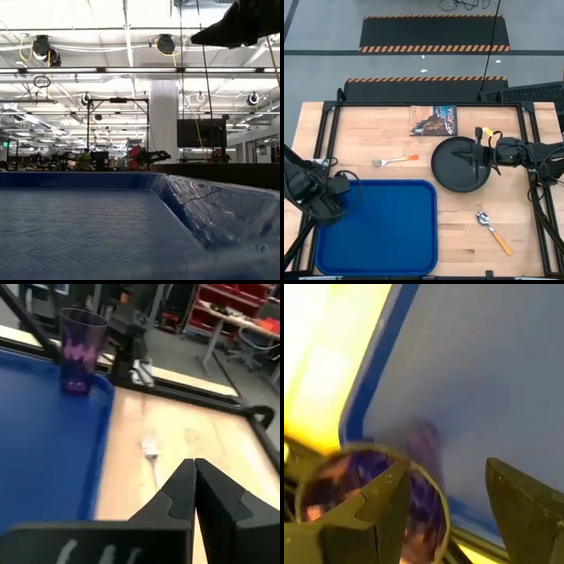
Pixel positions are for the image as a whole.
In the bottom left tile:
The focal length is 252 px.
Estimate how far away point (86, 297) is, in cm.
238.8
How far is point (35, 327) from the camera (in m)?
0.526
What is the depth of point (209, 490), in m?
0.077
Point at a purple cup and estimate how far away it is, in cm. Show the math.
Pixel: (78, 350)
Edges: (83, 310), (83, 394)
Span in the image = 394 − 310 = 84 px
Physical span ≈ 16.5 cm
Distance from the camera = focal length × physical span / span in the image = 252 × 16.5 / 84 = 49.5 cm
